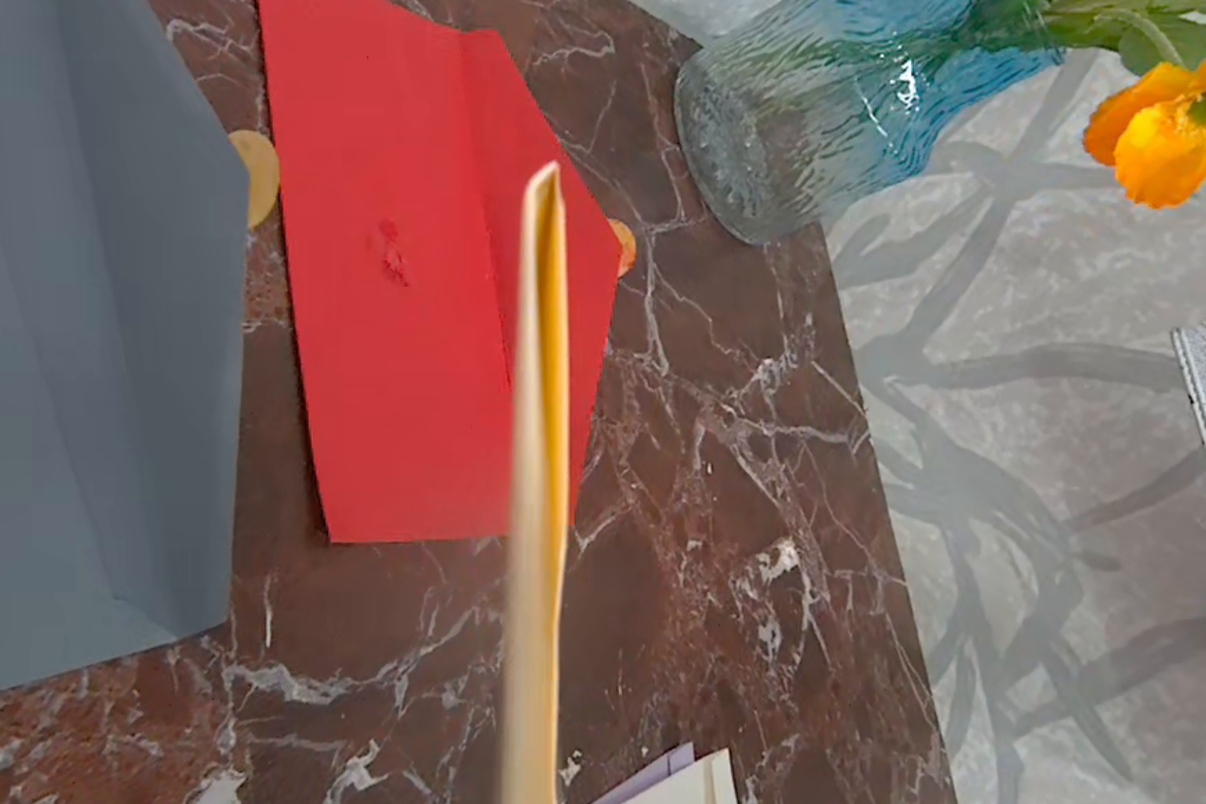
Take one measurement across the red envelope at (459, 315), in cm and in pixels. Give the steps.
Physical size ≈ 21.8 cm
Edges: (425, 20), (485, 536)
Size in the image = √((485 − 425)² + (536 − 20)²) = 519 px
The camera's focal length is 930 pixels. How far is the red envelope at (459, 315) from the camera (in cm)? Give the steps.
Depth = focal length × physical size / size in the image = 930 × 21.8 / 519 = 39.1 cm
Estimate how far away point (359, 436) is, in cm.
33.5
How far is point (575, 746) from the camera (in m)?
0.382
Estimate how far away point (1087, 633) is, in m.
0.687
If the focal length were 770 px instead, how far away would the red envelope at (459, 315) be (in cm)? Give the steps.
Depth = focal length × physical size / size in the image = 770 × 21.8 / 519 = 32.3 cm
